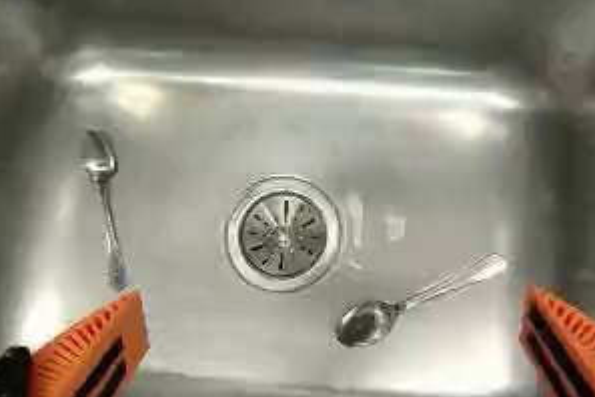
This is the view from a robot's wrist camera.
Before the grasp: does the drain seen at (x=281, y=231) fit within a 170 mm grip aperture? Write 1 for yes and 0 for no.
1
